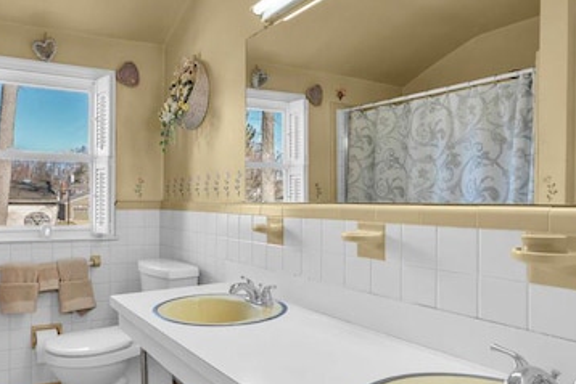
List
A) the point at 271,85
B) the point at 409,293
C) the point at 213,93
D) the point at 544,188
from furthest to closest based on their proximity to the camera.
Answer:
the point at 213,93 > the point at 271,85 > the point at 409,293 > the point at 544,188

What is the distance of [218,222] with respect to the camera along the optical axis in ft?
7.59

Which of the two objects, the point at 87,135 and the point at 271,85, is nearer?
the point at 271,85

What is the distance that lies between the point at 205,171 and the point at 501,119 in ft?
5.06

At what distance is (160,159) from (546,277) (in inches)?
91.6

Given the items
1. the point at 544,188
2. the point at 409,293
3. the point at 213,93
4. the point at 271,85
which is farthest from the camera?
the point at 213,93

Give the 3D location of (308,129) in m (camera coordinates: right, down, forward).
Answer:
(0.06, -0.24, 1.80)

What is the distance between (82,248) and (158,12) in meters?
1.47

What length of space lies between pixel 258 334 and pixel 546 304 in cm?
71

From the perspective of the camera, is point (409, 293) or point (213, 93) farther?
point (213, 93)

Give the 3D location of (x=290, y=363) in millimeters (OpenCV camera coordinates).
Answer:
(-2, 423, 1143)

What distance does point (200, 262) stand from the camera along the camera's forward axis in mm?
2474

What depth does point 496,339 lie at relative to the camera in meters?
1.17

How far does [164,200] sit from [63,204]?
63cm

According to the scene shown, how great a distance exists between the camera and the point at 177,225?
270cm

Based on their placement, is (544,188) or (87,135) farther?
(87,135)

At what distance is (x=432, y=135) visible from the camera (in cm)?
142

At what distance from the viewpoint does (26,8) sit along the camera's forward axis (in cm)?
234

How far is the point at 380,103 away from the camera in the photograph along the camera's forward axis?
156cm

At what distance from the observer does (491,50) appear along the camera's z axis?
50.6 inches

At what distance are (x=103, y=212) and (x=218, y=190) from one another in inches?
33.8

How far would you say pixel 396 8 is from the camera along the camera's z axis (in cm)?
153

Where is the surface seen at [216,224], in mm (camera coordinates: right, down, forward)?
(-377, 165, 2326)
